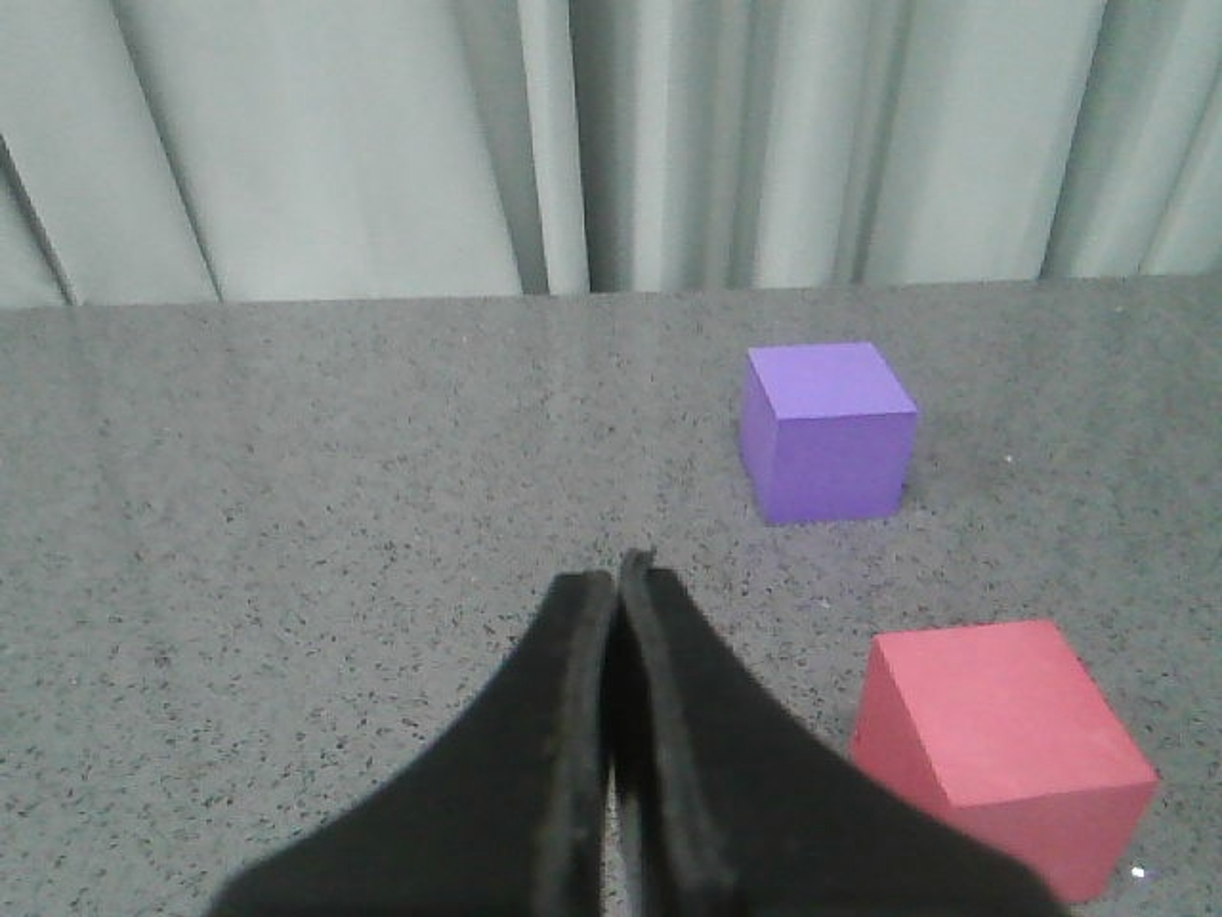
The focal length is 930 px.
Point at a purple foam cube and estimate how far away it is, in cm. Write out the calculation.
Position in the image: (829, 415)
Edge pixels: (825, 344), (834, 519)
Size in the image = √((834 − 825)² + (519 − 344)²) = 175 px
Actual size ≈ 8.2 cm
Depth = focal length × actual size / size in the image = 930 × 8.2 / 175 = 43.6 cm
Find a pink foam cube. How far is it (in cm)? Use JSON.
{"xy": [986, 725], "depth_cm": 26.7}
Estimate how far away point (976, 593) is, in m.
0.391
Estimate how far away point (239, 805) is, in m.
0.314
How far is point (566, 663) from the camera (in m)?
0.092
